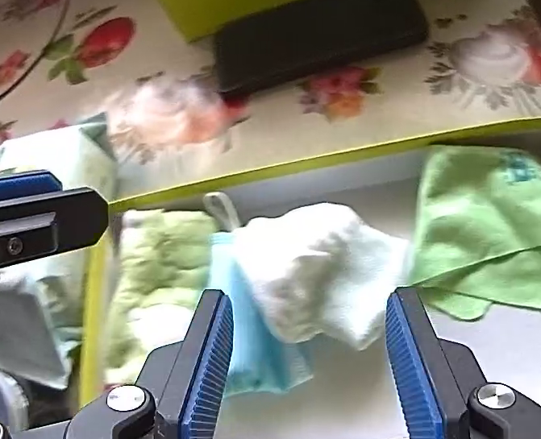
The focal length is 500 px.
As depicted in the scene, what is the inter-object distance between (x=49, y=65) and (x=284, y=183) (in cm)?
32.9

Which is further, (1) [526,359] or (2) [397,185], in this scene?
(2) [397,185]

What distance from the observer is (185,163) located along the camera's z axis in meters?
0.345

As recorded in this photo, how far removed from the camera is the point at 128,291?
0.262 meters

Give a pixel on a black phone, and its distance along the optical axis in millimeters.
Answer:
(323, 42), 342 millimeters

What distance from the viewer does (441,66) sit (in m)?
0.313

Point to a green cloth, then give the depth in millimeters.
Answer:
[492,232], 239 millimeters

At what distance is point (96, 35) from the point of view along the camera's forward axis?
457 millimetres

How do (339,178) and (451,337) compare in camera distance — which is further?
(339,178)

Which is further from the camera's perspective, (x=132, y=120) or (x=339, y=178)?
(x=132, y=120)

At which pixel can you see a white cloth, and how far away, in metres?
(323, 271), 0.230 metres

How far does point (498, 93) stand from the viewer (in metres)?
0.290

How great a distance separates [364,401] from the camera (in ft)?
0.778

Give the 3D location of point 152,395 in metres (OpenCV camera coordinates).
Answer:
(-0.022, 0.033, 0.087)

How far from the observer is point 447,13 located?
0.332 metres

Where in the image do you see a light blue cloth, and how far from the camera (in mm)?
(249, 352), 234 mm

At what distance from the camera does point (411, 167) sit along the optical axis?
0.269 m

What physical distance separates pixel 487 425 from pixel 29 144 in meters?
0.333

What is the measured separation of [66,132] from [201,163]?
9.7cm

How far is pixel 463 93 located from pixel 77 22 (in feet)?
1.331

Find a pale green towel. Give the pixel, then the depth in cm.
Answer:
[153,262], 26.9 cm

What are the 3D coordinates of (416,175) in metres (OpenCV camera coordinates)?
(0.082, -0.024, 0.272)
